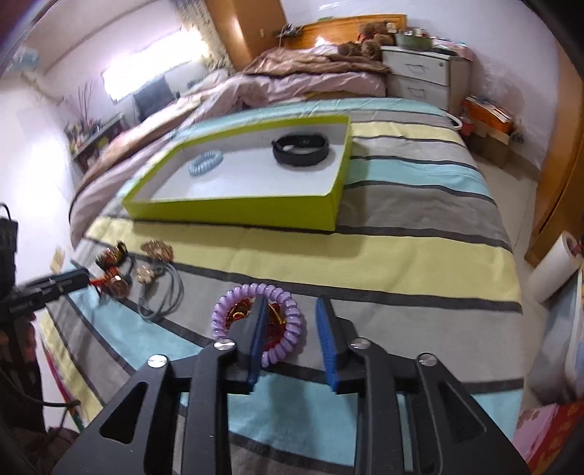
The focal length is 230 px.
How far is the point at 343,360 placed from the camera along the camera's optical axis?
0.230 feet

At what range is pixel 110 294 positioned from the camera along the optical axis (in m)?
0.18

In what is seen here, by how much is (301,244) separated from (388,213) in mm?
71

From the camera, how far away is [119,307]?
0.549 ft

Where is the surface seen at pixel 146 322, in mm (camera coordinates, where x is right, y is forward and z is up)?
(-118, 149, -64)

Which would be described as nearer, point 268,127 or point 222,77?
point 268,127

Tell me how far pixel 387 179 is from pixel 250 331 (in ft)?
0.56

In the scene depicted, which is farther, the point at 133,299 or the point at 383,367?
the point at 133,299

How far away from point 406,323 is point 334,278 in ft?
0.18

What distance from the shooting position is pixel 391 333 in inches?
4.27

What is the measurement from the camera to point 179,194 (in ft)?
0.84

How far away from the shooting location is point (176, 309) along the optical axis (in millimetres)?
152

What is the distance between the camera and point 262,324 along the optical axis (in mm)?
93

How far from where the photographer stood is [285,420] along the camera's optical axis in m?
0.09

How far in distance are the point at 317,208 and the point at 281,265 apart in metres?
0.05

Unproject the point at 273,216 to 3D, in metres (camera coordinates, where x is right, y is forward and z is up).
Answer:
(-0.013, 0.167, 0.021)

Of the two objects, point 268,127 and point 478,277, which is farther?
point 268,127
